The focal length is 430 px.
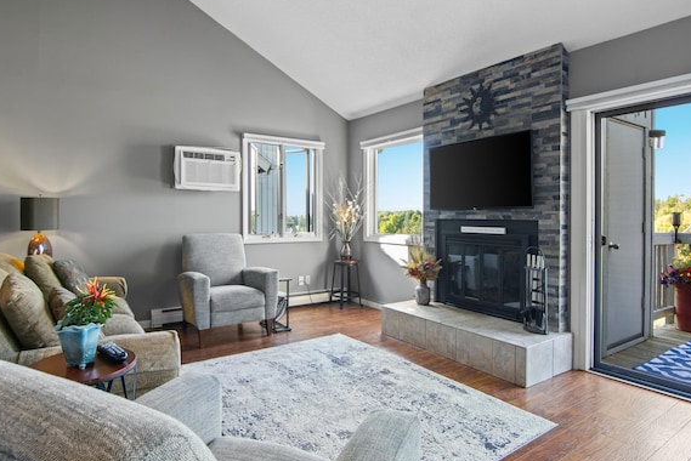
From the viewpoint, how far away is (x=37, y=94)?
3898 millimetres

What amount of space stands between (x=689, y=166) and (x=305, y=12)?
11.3 ft

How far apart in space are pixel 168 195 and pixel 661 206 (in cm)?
448

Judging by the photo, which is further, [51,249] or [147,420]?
[51,249]

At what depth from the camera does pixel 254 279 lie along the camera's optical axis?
4.36 metres

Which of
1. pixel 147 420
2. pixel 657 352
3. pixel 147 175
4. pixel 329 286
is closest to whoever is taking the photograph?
pixel 147 420

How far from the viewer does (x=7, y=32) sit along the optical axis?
12.3ft

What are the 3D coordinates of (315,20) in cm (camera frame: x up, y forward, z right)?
(207, 422, -30)

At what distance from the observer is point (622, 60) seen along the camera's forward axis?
3.10 meters

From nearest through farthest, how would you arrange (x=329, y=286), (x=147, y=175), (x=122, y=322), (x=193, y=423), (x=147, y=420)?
(x=147, y=420)
(x=193, y=423)
(x=122, y=322)
(x=147, y=175)
(x=329, y=286)

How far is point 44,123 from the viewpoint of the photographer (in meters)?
3.94

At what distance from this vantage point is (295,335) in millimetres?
4223

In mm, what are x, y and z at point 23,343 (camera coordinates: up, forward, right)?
(-519, 1973, -1473)

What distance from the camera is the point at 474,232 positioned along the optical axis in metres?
4.04

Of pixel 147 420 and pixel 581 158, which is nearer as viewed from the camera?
pixel 147 420

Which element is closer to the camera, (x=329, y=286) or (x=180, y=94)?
(x=180, y=94)

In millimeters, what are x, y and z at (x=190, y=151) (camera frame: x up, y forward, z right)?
(844, 4555, -1649)

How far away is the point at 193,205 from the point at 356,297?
94.2 inches

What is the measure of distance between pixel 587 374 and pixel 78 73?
5121 mm

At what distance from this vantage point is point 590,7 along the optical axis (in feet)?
9.78

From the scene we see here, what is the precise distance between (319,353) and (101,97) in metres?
3.24

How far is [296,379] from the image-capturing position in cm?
310

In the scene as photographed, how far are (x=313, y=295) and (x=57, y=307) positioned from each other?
141 inches
